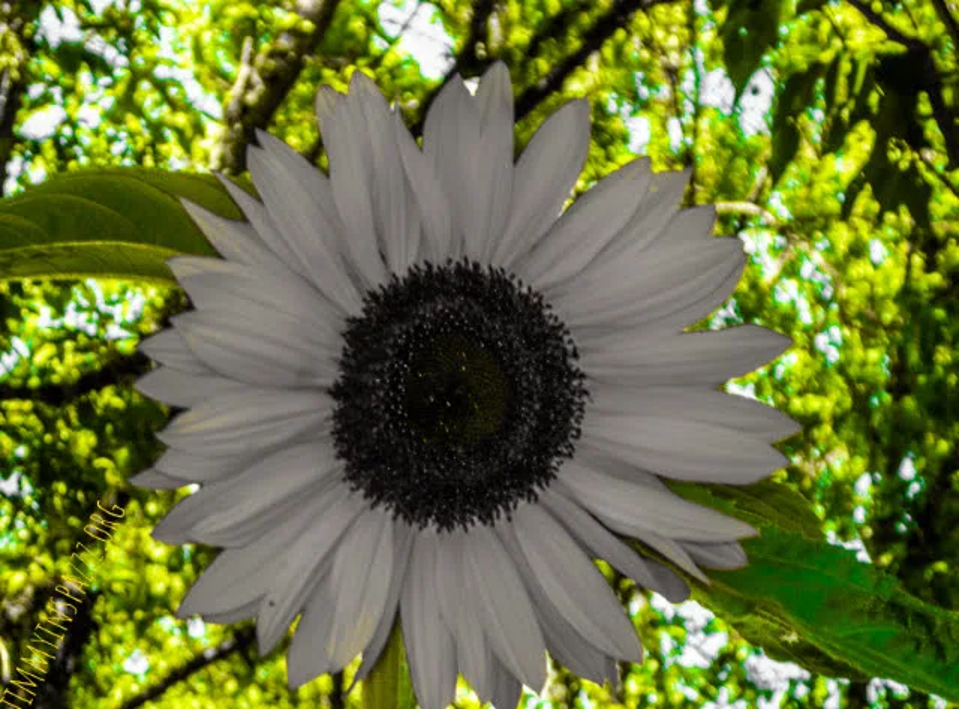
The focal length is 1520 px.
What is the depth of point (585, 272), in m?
0.417
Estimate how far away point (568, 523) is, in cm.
42.7
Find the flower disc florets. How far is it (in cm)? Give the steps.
Location: (456, 394)
Edge pixels: (423, 526), (486, 269)
Apparent span = √((486 - 423)² + (526 - 269)²) = 265 px
Real span ≈ 7.7 cm
Distance = focal length · real span / apparent span = 1520 · 7.7 / 265 = 44.2 cm
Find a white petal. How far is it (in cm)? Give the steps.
Location: (685, 357)
Edge pixels: (582, 366), (791, 344)
Apparent span = √((791 - 582)² + (366 - 344)²) = 210 px
Real span ≈ 5.6 cm
Distance = focal length · real span / apparent span = 1520 · 5.6 / 210 = 40.5 cm
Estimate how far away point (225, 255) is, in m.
0.371
